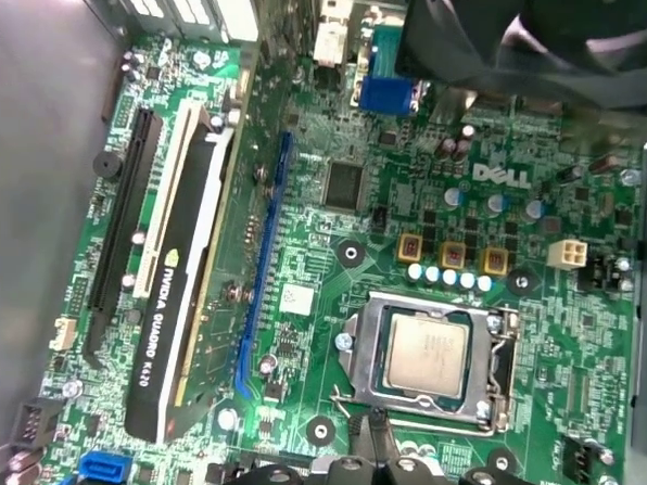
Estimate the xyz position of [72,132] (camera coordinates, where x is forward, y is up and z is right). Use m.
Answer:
(0.181, 0.046, -0.105)

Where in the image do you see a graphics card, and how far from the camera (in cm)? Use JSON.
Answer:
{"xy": [185, 271], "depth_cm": 11.7}

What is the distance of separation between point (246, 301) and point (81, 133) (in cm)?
10.4

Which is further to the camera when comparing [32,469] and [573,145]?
[573,145]

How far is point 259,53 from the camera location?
0.12 m

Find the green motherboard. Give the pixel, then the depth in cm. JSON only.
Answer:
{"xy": [341, 251], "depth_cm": 18.8}

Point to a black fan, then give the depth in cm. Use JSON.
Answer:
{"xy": [528, 34], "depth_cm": 14.1}

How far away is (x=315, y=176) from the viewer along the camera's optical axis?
19.3cm

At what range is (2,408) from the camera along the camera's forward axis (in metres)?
0.17

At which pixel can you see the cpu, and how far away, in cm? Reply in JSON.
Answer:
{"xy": [428, 355], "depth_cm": 17.6}

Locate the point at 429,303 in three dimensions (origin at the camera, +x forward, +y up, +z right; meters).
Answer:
(0.180, -0.026, 0.045)

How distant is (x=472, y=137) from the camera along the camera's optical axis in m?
0.18

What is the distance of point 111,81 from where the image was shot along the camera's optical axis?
19.6 centimetres

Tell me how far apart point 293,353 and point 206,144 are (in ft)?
0.32

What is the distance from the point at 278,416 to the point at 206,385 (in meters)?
0.06

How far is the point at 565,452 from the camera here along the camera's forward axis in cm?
17.4

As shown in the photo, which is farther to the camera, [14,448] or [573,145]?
[573,145]

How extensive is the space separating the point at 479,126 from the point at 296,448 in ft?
0.53

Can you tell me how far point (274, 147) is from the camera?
167 mm

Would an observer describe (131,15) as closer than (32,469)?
No

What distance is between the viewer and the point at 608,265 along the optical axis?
176mm
